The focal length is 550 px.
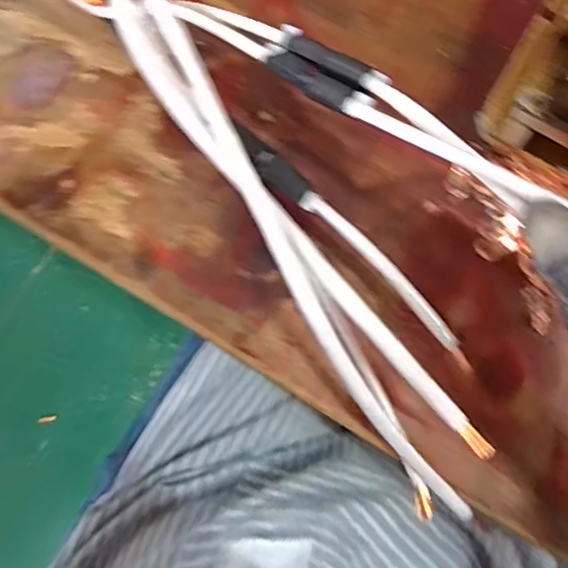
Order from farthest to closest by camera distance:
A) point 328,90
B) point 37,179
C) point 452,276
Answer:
point 37,179, point 452,276, point 328,90

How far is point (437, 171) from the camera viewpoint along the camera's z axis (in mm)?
354

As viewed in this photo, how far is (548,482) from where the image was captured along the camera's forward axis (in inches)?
12.97

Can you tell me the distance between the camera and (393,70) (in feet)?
1.198

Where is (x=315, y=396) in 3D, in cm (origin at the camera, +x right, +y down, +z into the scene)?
(2.1, 6.3, 35.6)

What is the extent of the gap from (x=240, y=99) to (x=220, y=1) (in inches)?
3.42

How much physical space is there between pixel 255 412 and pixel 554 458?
23.0 centimetres

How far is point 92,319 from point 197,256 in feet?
2.688

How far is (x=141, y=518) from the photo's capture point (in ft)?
1.464

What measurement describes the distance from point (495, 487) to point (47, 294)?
99.5 centimetres

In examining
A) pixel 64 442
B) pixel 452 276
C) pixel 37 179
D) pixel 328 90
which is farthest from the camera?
pixel 64 442

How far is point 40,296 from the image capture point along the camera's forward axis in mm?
1147

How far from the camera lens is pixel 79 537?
44.9 centimetres

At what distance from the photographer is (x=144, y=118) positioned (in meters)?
0.387

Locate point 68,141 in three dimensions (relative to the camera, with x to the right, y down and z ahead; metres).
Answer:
(-0.148, -0.102, 0.391)

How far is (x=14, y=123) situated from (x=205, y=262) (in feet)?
0.560

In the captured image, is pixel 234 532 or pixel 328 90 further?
pixel 234 532

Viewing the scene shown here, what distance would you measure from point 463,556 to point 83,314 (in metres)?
0.878

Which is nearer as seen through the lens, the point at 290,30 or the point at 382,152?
the point at 290,30

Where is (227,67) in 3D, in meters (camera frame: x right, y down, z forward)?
(-0.040, -0.157, 0.380)

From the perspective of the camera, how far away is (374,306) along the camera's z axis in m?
0.356

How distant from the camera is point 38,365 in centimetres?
113.6

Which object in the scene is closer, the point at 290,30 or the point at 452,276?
the point at 290,30
